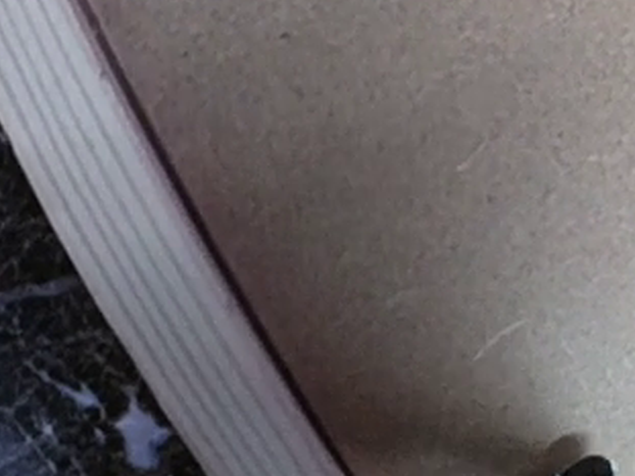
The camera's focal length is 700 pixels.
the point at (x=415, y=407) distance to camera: 4.1 in
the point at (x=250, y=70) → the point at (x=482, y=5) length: 1.4 in
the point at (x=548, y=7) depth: 3.8 in
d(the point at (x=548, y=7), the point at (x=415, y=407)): 2.5 in
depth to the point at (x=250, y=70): 3.8 in
